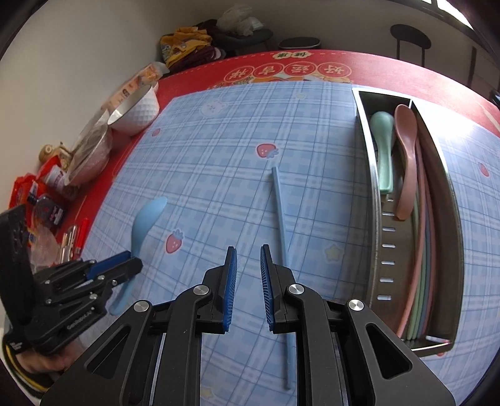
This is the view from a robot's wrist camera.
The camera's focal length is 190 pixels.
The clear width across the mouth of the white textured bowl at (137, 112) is 13.9 cm.
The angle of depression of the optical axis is 57 degrees.
